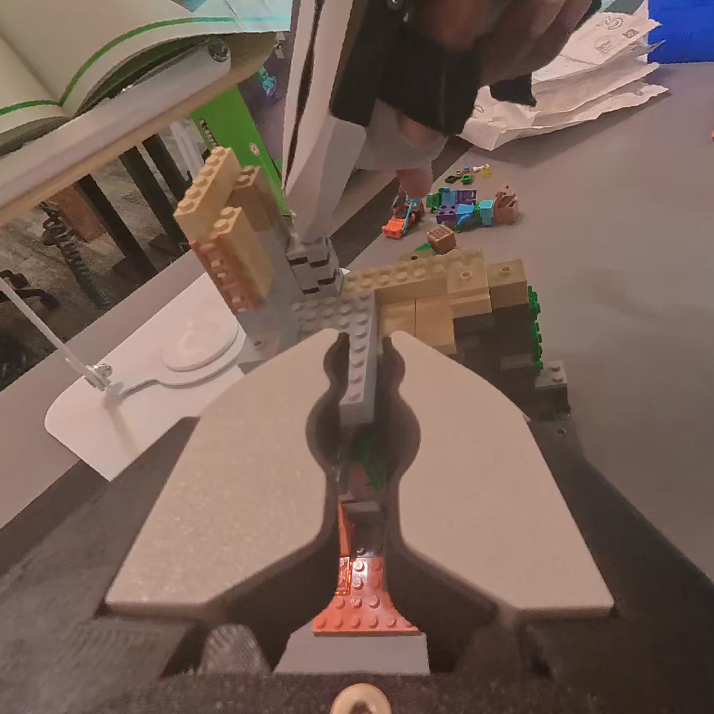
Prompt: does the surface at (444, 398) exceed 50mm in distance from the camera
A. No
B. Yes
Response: B

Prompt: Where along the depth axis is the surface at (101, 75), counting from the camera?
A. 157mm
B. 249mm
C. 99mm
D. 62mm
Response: B

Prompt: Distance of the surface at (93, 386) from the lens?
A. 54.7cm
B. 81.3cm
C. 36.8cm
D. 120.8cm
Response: C

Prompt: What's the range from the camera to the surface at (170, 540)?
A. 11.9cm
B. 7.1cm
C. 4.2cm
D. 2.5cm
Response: B

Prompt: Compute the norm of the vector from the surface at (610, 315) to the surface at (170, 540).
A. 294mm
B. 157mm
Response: A

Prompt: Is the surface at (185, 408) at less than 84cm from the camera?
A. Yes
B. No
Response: A

